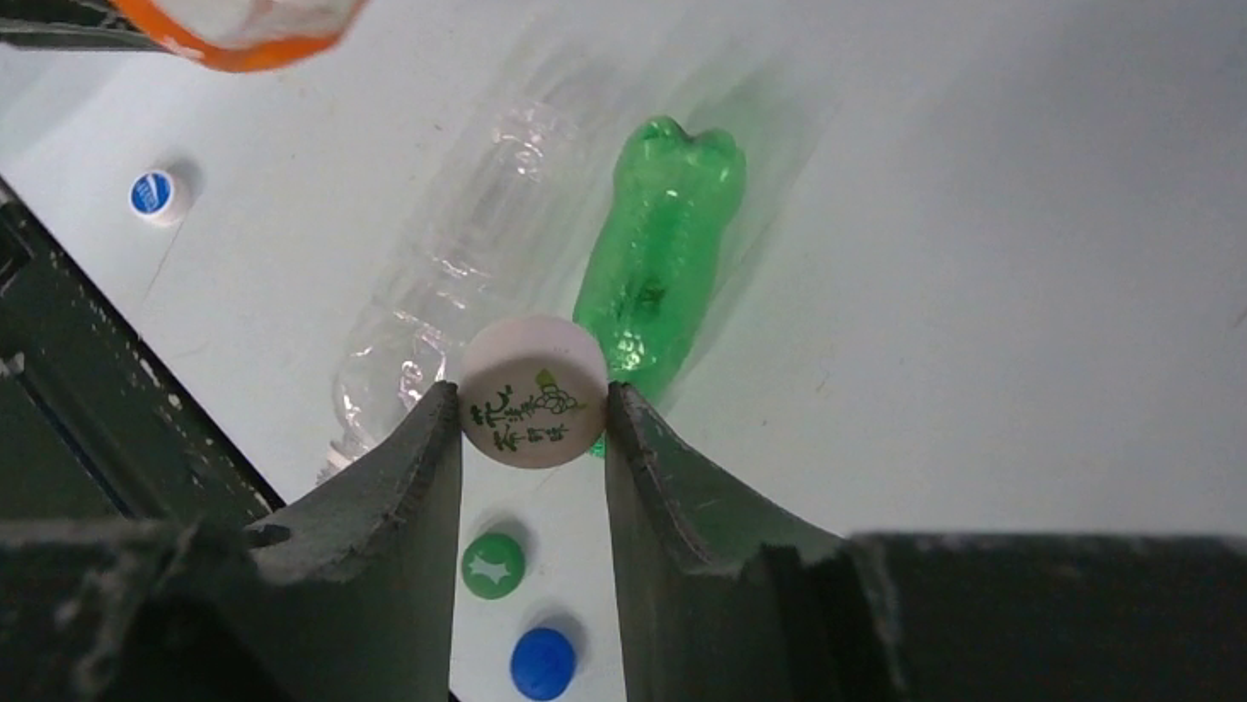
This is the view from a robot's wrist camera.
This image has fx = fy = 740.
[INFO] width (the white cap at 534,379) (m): 0.027
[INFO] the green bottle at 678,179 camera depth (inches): 13.0
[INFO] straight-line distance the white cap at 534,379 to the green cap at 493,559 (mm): 244
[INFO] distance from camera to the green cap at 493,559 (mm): 350
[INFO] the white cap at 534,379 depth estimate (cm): 13.3
